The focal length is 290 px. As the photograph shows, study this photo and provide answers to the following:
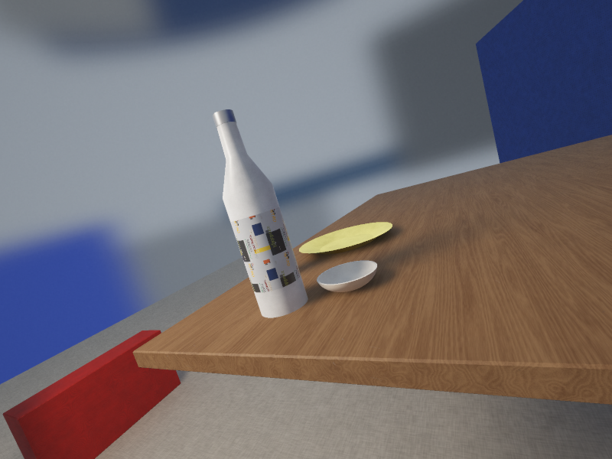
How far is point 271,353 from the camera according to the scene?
0.33 metres

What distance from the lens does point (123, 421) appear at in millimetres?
1760

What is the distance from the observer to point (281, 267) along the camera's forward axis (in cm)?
41.3

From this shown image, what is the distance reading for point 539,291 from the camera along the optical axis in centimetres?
29.0

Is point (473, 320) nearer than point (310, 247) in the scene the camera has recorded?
Yes

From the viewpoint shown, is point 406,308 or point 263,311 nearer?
point 406,308

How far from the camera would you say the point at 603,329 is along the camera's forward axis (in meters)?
0.22

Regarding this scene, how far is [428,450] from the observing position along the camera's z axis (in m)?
1.11

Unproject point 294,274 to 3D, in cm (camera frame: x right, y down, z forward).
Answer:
(-1.7, 6.6, 42.6)

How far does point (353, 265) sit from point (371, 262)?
3.7 cm

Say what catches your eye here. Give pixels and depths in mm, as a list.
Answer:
- bowl (347, 275): 485 mm
- plate (346, 239): 789 mm
- bottle (258, 226): 401 mm

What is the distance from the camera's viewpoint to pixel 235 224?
410 millimetres

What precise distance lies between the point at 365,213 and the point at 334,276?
29.11 inches

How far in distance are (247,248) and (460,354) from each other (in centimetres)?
28.2

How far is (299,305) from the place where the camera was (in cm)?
42.6

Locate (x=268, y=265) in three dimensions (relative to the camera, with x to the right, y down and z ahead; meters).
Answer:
(-0.053, 0.050, 0.408)

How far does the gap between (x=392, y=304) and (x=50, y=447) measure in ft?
6.74

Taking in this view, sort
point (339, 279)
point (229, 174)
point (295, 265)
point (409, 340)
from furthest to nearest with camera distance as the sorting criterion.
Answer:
1. point (339, 279)
2. point (295, 265)
3. point (229, 174)
4. point (409, 340)
